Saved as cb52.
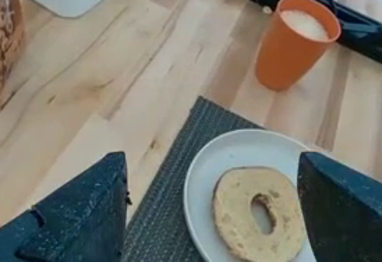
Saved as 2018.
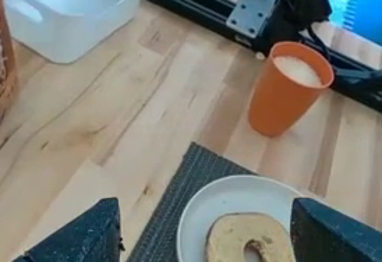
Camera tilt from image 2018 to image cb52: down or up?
down

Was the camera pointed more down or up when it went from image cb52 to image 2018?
up

